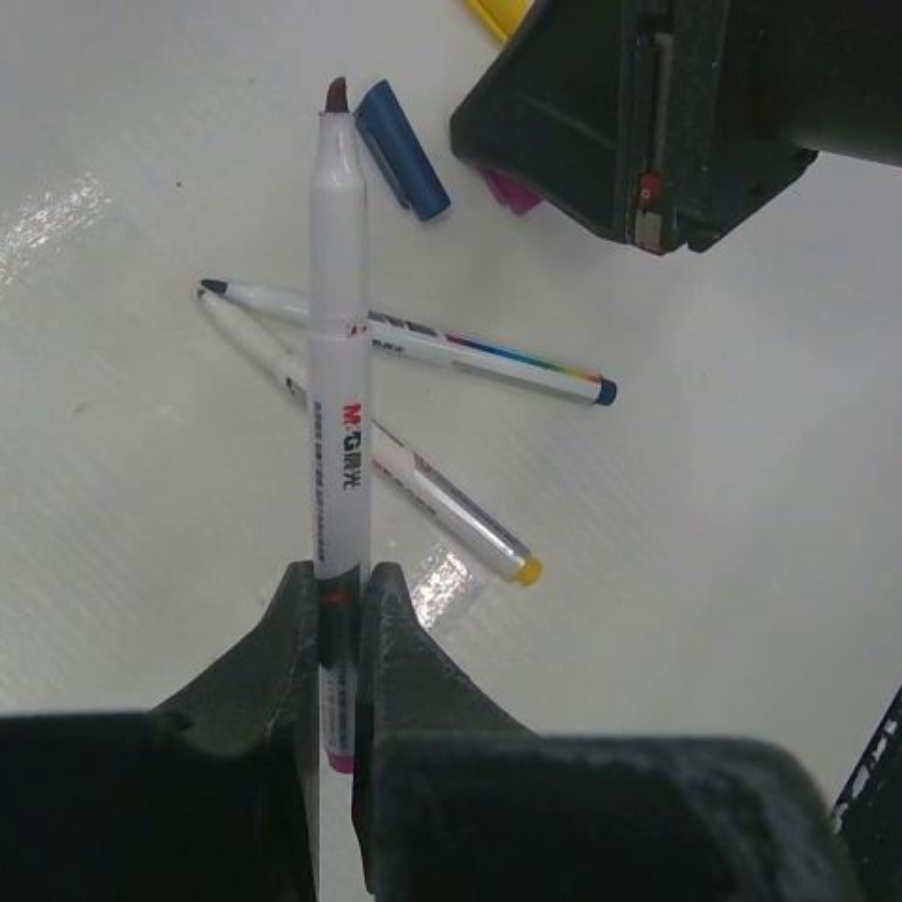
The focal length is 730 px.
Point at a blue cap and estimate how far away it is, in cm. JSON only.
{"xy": [384, 126], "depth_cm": 21.6}
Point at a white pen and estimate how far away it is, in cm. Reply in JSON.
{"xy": [401, 337], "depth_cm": 21.4}
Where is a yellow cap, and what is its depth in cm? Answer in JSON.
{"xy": [534, 568], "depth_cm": 22.6}
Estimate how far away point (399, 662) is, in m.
0.098
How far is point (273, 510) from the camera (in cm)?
20.4
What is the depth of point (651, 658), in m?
0.247
